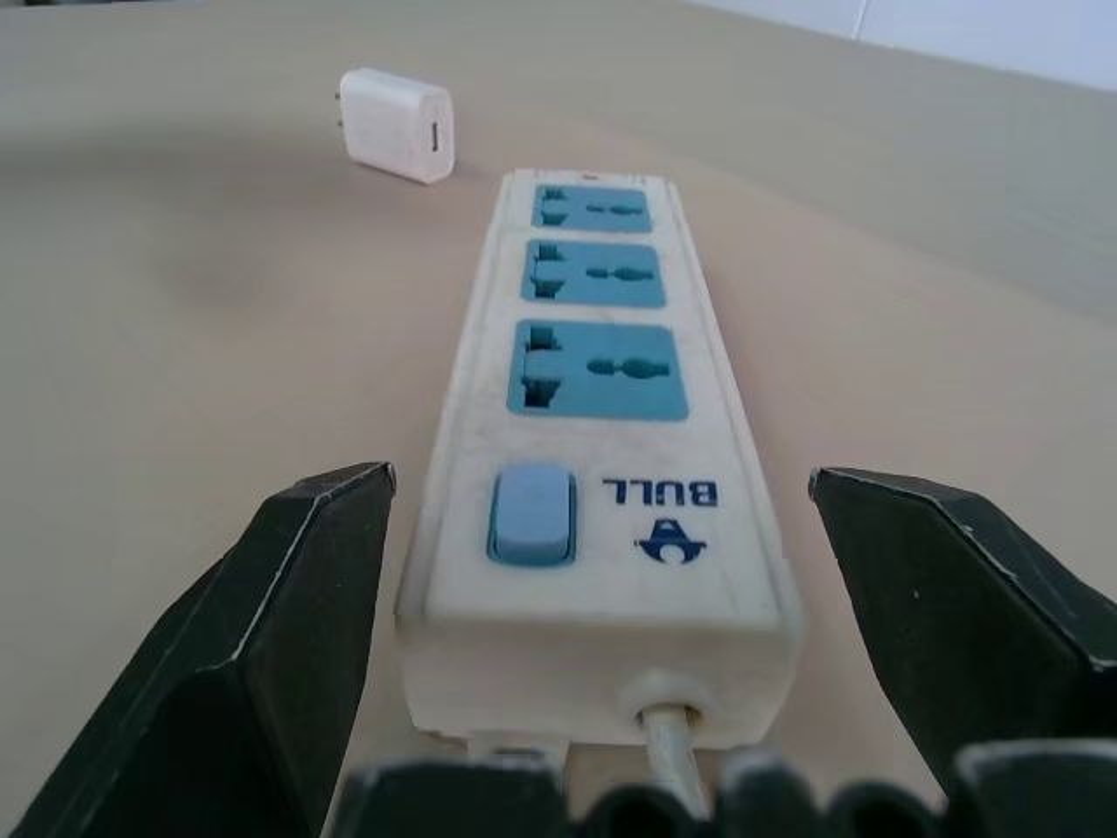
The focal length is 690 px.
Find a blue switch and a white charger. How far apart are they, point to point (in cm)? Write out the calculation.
Blue switch: pixel (533, 514), depth ≈ 9.9 cm
White charger: pixel (397, 121), depth ≈ 26.9 cm
Offset in the image plane ≈ 14.2 cm
Depth offset = 26.9 - 9.9 = 17.0 cm
Total distance = sqrt(offset in the image plane^2 + depth offset^2) = sqrt(14.2^2 + 17.0^2) = 22.2 cm
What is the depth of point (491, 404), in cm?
12.3
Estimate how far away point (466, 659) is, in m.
0.090
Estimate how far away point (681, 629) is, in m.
0.090
